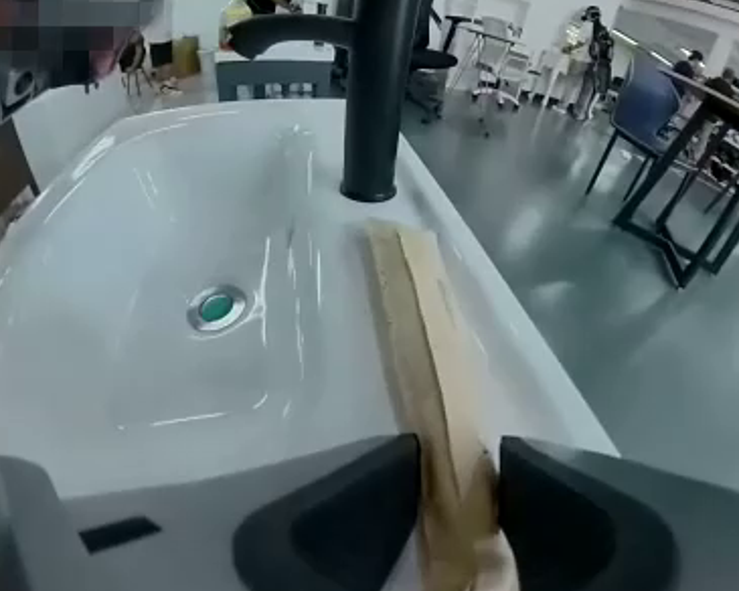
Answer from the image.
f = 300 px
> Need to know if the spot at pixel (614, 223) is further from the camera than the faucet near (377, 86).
yep
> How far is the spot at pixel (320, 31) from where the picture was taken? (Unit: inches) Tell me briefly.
From where the picture was taken, the spot at pixel (320, 31) is about 6.1 inches away.
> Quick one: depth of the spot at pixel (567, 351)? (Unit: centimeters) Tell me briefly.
Looking through the camera, the spot at pixel (567, 351) is about 71.3 centimeters away.
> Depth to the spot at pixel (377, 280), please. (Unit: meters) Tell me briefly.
The estimated depth of the spot at pixel (377, 280) from the camera is 0.174 meters.
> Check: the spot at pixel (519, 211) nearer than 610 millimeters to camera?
nope
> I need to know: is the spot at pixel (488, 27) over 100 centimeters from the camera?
yep
